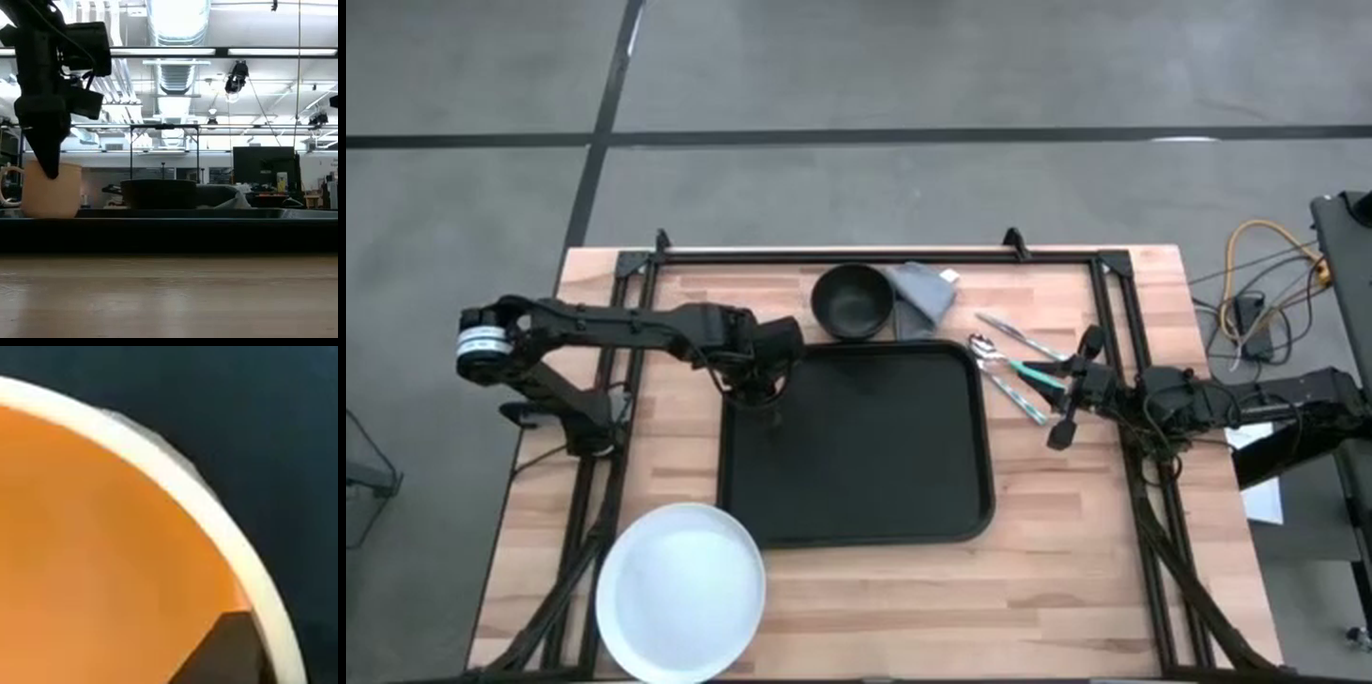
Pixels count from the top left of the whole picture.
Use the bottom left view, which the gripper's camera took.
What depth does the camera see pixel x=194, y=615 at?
Approx. 14.8 cm

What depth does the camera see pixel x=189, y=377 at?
Approx. 17.0 cm

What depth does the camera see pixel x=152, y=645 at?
Approx. 15.3 cm

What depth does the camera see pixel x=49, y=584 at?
Approx. 15.3 cm

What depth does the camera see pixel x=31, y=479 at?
Approx. 14.6 cm

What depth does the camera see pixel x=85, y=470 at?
Approx. 14.5 cm

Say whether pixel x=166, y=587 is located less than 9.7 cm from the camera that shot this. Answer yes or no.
No

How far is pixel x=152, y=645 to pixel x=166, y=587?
Approx. 1.3 cm

